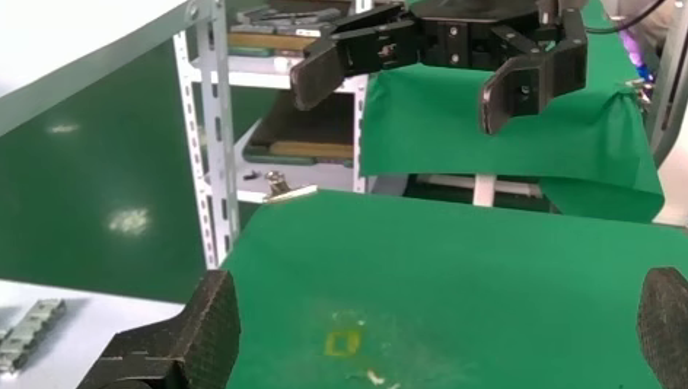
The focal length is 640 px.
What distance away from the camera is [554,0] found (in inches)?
14.78

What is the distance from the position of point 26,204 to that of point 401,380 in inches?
84.16

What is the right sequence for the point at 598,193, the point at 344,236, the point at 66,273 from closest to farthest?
the point at 344,236, the point at 598,193, the point at 66,273

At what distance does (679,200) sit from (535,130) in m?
0.933

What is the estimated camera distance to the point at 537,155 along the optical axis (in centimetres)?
141.0

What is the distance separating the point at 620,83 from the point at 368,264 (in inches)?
35.34

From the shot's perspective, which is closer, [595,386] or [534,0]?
[534,0]

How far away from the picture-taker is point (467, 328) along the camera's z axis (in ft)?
2.038

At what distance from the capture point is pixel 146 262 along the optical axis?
2051mm

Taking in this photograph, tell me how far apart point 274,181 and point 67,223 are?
960mm

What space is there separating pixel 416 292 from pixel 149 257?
5.178 ft

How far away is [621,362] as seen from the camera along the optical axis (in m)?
0.582

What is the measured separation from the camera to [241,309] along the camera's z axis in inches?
25.12

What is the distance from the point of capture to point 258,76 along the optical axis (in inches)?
65.26

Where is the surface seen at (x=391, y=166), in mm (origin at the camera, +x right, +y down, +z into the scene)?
(113, -63, 1491)

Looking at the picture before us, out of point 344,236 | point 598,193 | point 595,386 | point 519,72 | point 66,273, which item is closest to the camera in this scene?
point 519,72

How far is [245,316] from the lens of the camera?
62.9cm

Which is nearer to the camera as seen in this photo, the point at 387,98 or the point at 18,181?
the point at 387,98

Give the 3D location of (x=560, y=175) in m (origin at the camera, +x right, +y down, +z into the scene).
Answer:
(0.491, -0.042, 1.412)

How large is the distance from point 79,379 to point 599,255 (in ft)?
2.011

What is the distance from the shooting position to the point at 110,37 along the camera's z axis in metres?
0.468

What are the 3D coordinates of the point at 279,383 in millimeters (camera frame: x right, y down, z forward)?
(-56, 167, 551)

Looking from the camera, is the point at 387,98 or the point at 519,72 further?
the point at 387,98
